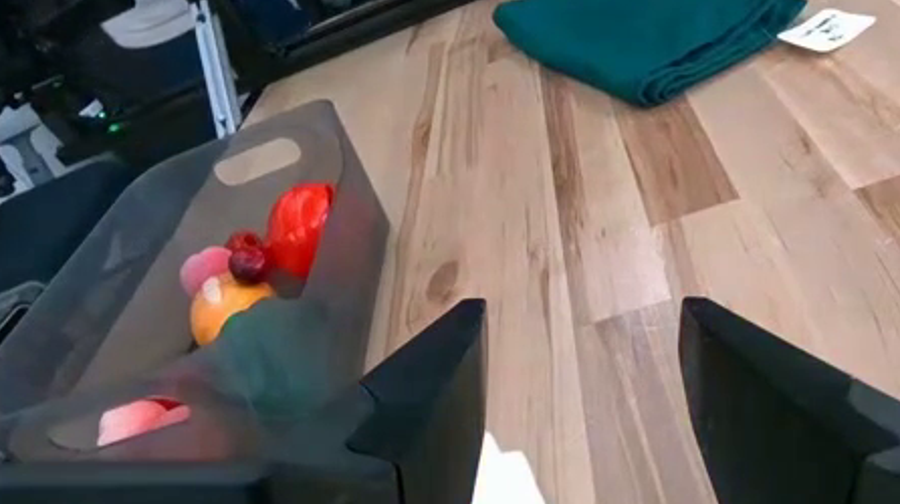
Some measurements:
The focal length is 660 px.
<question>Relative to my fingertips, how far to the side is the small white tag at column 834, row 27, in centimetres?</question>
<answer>right by 17.0 cm</answer>
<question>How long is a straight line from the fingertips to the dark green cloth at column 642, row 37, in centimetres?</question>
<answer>~38.2 cm</answer>
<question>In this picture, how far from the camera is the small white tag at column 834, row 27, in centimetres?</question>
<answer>~39.0 cm</answer>
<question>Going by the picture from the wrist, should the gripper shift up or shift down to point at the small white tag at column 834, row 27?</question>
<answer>up</answer>
